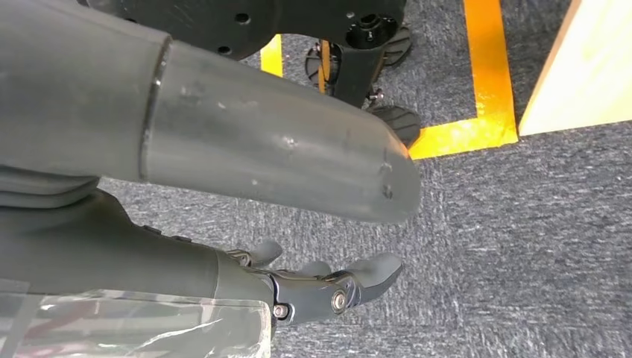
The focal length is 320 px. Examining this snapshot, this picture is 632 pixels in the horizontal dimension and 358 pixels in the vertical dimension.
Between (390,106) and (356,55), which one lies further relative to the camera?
(390,106)

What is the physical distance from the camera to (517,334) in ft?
2.087

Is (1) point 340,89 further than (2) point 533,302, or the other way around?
(2) point 533,302

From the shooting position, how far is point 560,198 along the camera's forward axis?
648 mm

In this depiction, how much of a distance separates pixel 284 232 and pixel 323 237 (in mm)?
120

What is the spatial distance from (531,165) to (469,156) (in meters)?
0.122

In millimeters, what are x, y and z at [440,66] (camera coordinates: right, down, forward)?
(313, -292, 799)

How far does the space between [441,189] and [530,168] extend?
183mm

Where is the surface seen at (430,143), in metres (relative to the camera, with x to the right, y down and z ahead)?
(0.279, -0.096, 0.774)

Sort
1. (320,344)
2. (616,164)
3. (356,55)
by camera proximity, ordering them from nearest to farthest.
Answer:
1. (356,55)
2. (616,164)
3. (320,344)

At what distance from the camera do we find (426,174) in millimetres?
765

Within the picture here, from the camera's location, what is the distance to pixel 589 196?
62.9 cm

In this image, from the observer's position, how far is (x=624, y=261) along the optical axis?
1.931 feet

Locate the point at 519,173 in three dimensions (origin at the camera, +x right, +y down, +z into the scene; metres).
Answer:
(0.440, -0.021, 0.684)

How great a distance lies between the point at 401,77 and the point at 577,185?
1.503 feet

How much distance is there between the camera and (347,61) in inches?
16.90

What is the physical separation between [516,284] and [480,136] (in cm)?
32.6

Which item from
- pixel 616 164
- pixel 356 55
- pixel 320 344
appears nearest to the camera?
pixel 356 55

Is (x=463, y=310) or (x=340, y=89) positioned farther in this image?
(x=463, y=310)

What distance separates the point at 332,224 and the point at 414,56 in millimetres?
490

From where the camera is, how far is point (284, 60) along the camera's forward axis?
40.00 inches

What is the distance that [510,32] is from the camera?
74.7 cm

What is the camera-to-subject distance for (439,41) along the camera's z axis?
0.814 m
